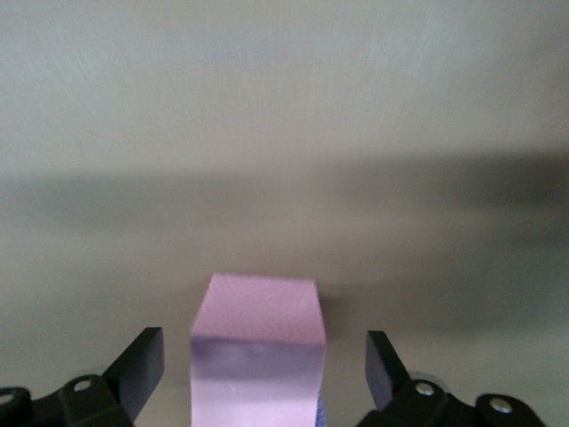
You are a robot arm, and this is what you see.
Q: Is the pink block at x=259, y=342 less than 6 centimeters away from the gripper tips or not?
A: Yes
